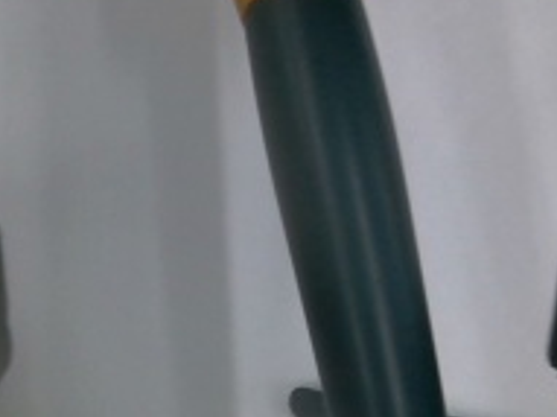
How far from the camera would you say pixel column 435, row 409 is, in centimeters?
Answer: Pixel column 435, row 409 sits about 8.3 cm away.
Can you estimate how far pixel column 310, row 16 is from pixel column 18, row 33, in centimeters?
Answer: About 13.1 cm.
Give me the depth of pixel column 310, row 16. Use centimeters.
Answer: I'd estimate 8.3 cm.
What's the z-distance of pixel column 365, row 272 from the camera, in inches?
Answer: I'd estimate 3.2 in.
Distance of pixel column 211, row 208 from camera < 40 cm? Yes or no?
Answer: yes
